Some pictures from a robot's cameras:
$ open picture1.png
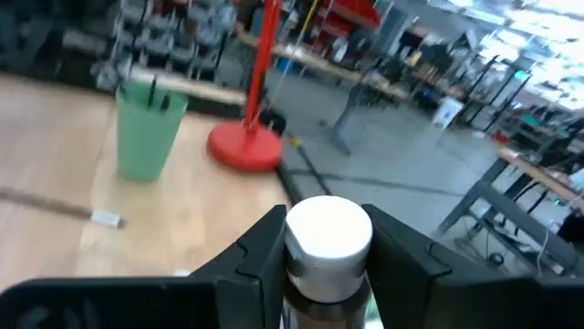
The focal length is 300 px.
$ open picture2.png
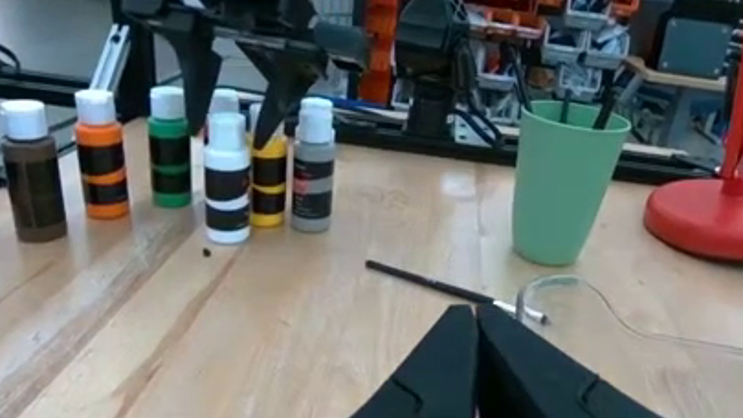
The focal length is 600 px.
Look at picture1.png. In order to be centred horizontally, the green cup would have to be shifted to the right.
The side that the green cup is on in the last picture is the right.
